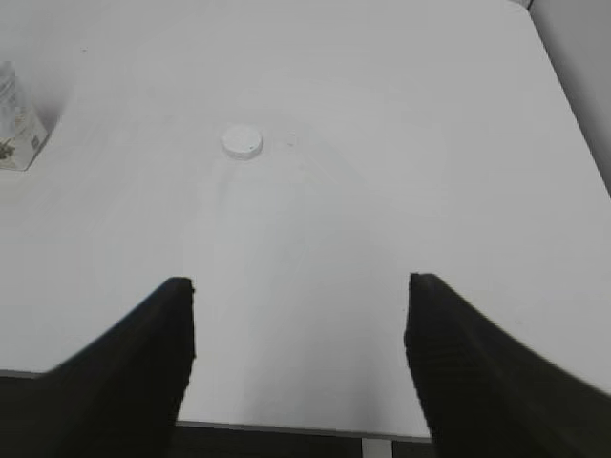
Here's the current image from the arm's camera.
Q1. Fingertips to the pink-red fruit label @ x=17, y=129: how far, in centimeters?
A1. 40.1 centimeters.

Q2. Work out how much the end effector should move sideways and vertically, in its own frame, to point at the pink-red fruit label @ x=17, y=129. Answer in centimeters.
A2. Left 24.5 centimeters / down 3.3 centimeters.

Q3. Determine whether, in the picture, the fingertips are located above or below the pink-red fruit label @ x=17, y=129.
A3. Below.

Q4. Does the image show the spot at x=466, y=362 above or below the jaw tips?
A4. Below.

